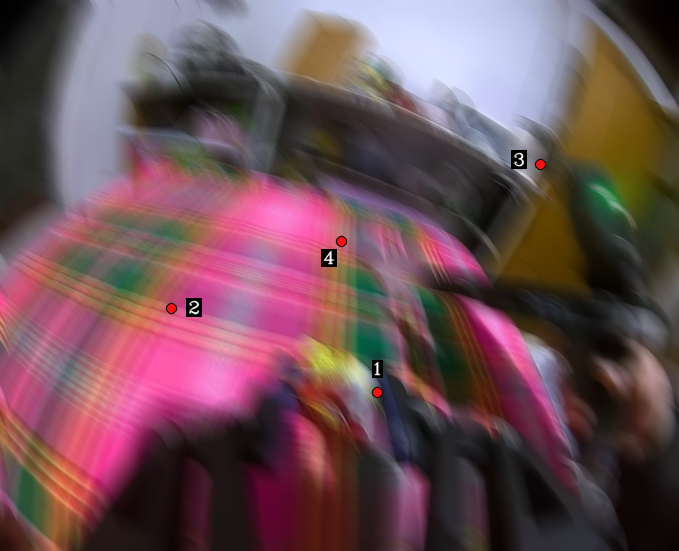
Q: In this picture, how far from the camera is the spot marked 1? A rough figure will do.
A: 0.11m
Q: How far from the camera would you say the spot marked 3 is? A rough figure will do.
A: 0.64m
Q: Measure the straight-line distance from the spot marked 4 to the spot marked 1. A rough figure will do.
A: 0.23m
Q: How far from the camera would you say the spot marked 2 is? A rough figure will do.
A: 0.16m
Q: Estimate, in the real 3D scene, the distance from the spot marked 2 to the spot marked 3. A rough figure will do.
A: 1.10m
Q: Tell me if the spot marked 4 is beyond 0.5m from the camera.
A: no
